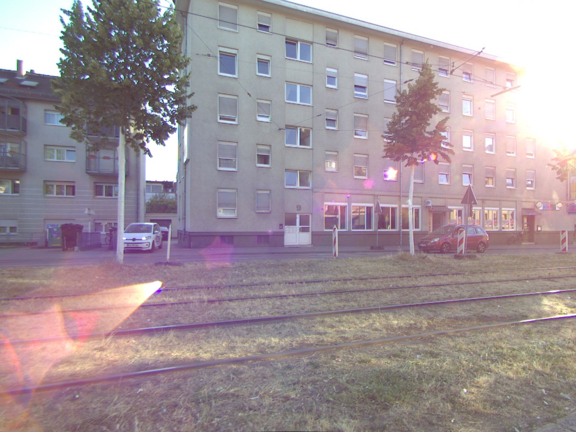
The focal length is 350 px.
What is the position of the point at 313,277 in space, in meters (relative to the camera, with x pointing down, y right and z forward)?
(1.53, 0.65, 9.14)

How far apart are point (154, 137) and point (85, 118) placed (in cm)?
188

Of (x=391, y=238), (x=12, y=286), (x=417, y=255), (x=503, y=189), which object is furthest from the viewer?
(x=503, y=189)

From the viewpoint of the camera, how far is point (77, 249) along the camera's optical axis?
17.5 metres

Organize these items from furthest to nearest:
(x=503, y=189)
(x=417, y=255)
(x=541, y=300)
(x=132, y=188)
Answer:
(x=132, y=188)
(x=503, y=189)
(x=417, y=255)
(x=541, y=300)

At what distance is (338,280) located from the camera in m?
8.75

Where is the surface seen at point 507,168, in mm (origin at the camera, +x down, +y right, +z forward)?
(-3911, 18906, 30284)

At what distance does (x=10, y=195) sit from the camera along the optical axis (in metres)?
29.7

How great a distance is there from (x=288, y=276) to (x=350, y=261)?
3.23 m

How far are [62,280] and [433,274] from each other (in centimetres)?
943

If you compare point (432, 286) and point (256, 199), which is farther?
point (256, 199)

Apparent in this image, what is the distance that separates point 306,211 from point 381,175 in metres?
6.44

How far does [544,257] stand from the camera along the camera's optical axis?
14.6 metres

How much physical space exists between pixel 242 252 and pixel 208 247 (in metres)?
3.09

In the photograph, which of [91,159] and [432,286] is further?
[91,159]

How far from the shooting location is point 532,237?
3141 cm

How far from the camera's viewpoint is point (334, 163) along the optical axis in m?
24.0

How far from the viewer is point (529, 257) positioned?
46.9ft

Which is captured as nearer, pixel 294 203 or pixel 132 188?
pixel 294 203

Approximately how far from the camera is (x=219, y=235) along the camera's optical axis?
21.1 meters

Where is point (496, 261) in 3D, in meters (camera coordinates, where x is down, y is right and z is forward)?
(1.62, 7.64, 12.86)

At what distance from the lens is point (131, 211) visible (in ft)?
107

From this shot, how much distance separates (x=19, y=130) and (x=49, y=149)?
2.42 metres
